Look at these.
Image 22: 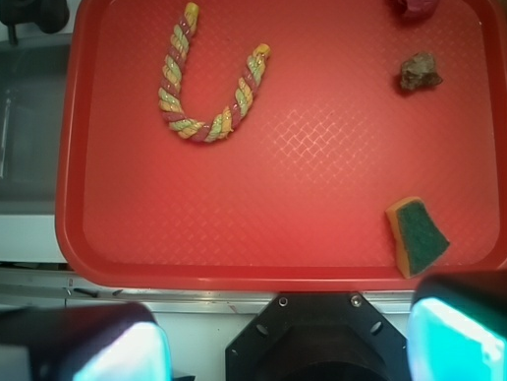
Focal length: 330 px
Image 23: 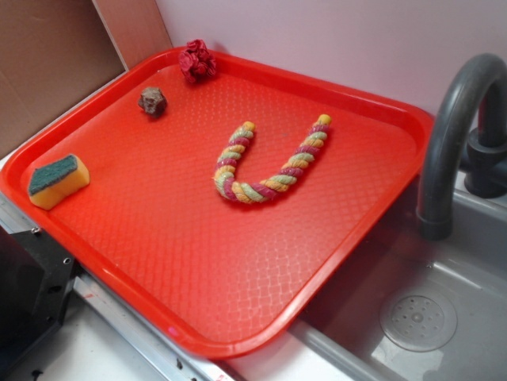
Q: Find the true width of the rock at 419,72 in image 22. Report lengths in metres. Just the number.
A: 0.032
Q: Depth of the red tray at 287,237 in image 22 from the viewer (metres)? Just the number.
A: 0.284
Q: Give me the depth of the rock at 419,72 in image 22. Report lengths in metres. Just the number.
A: 0.280
